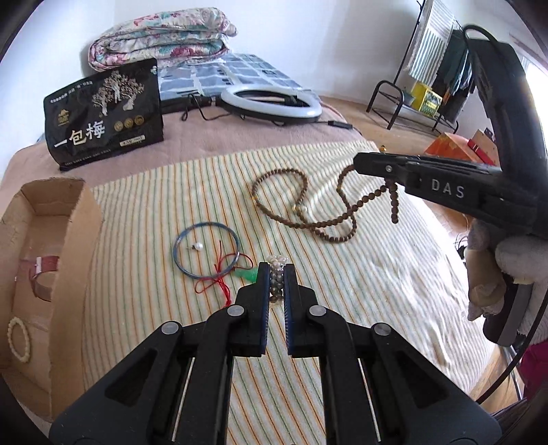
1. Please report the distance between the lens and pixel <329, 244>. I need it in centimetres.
Around 24.2 centimetres.
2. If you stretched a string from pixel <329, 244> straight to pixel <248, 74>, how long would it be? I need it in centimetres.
Best guess: 82.6 centimetres.
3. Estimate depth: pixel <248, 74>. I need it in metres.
Close to 0.743 metres.
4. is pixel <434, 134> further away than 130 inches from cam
no
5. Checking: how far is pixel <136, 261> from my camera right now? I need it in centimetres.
Looks like 18.3 centimetres.
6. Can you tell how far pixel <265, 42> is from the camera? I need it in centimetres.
That's 115.5 centimetres.
